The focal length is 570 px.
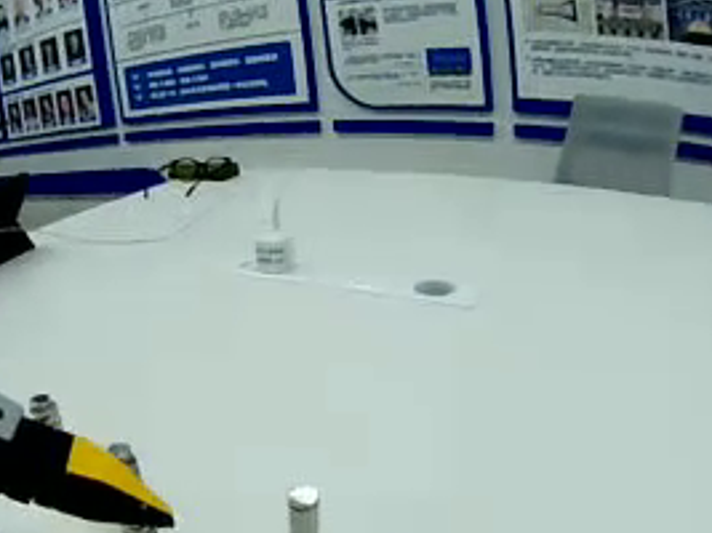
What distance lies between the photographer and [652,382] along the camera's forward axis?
0.369 metres

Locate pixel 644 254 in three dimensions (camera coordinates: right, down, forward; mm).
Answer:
(366, -21, 640)

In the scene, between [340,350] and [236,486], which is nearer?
[236,486]

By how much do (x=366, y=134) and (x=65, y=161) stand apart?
6.627ft

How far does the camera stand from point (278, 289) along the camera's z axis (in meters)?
0.550

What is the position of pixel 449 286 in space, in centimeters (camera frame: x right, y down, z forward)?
(9.3, 1.9, 54.9)

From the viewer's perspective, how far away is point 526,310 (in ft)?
1.613

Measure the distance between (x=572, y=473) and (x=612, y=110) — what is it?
1.630m

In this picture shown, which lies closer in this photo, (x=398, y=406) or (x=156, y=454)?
(x=156, y=454)

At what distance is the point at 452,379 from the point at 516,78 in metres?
1.929

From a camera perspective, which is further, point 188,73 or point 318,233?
point 188,73

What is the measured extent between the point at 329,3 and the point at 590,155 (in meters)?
1.247

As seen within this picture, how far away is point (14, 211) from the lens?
2.332ft

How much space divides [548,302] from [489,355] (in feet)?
0.418

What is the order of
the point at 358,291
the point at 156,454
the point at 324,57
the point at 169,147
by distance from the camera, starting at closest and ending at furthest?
1. the point at 156,454
2. the point at 358,291
3. the point at 324,57
4. the point at 169,147

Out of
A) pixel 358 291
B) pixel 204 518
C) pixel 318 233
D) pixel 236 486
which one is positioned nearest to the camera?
pixel 204 518

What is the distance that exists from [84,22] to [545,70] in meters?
2.419

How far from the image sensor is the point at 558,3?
1.863m

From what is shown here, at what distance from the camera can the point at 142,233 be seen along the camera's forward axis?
77.8 cm

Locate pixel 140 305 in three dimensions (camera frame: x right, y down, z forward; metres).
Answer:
(-0.210, 0.037, 0.519)

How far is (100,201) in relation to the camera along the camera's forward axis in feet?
10.432

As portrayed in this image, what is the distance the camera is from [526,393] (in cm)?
36.6

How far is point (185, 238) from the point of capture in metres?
0.734
